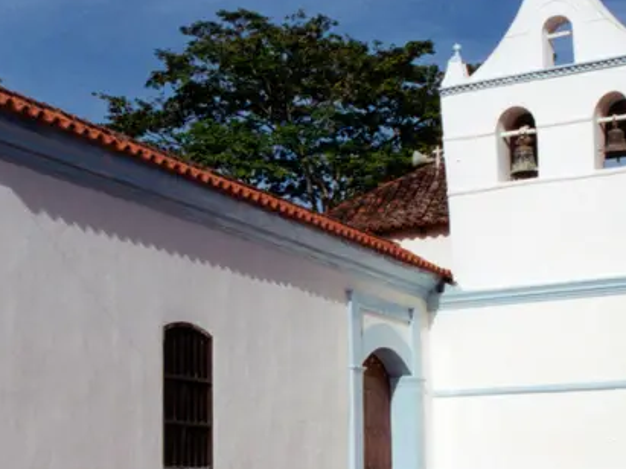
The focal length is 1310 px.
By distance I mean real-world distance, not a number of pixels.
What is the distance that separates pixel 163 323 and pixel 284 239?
246 cm

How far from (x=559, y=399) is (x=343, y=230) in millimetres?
3493

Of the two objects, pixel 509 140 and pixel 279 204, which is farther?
pixel 509 140

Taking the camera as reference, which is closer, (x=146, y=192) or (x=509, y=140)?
(x=146, y=192)

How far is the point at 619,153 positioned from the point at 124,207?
7529 mm

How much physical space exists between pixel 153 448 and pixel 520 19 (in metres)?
8.59

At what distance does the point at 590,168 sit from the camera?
53.2 ft

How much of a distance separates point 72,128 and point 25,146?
48cm

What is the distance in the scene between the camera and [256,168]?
1249 inches

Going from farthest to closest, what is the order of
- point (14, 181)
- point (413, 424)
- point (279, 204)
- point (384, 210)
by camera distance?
point (384, 210) → point (413, 424) → point (279, 204) → point (14, 181)

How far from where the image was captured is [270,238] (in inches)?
529

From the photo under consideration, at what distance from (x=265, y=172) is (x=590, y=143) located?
16580mm

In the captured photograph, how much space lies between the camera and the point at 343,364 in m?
14.8

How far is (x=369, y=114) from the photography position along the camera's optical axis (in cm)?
3356

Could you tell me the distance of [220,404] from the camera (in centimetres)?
1227

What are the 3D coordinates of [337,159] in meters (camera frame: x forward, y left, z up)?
(32.38, -0.56, 1.82)

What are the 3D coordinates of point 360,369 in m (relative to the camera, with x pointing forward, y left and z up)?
(14.93, -0.53, -1.53)

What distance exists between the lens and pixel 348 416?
1472cm

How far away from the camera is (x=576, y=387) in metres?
15.8

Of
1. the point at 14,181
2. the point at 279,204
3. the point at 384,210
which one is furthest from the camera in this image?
the point at 384,210

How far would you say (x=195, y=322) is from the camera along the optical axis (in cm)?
1201

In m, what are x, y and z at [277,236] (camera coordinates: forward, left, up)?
(13.53, 0.36, -0.02)

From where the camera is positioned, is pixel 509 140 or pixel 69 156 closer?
pixel 69 156
